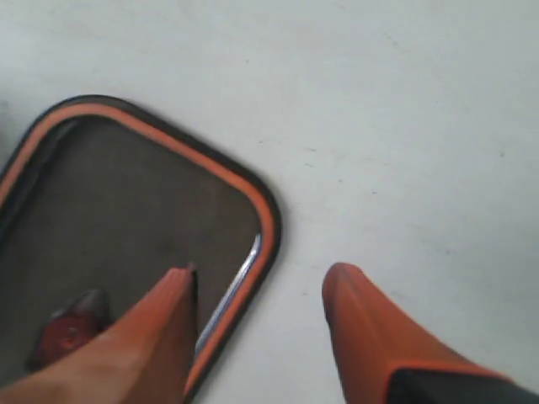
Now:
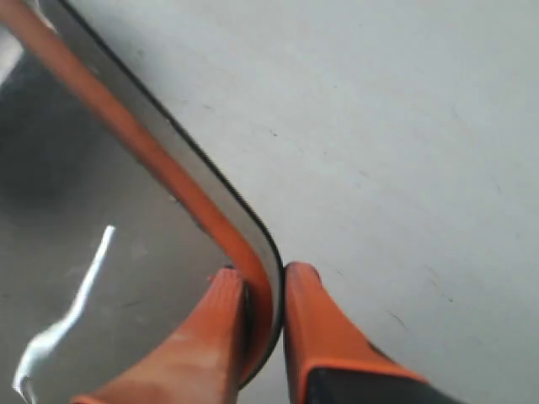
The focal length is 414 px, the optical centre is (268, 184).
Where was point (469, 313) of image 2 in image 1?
[473, 261]
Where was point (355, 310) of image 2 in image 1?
hidden
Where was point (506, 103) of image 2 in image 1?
[444, 11]
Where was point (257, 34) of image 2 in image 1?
[125, 26]
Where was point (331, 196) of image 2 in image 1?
[281, 187]
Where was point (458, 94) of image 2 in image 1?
[386, 20]
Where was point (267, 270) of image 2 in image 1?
moved
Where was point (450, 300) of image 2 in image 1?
[449, 255]
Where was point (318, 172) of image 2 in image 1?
[257, 165]
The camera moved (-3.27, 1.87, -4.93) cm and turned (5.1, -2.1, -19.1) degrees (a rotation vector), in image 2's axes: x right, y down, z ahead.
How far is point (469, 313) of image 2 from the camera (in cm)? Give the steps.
In image 1: (473, 261)
Lens distortion: small
With the camera's turn undone = (473, 261) rotated by (-5.1, 2.1, 19.1) degrees = (453, 370)
Shift in y = 370 - 313 = 57 px
Pixels from centre = 370 - 184 = 186 px
Depth = (focal length · move down - pixels from centre · move ahead) / shift = (414 · 1.87 - 186 · (-4.93)) / 57 = (774.18 - (-916.98)) / 57 = 1691.16 / 57 = 29.7 cm
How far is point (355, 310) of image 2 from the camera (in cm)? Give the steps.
In image 1: hidden, so can't triangulate
Depth by eye ≈ 29.3 cm
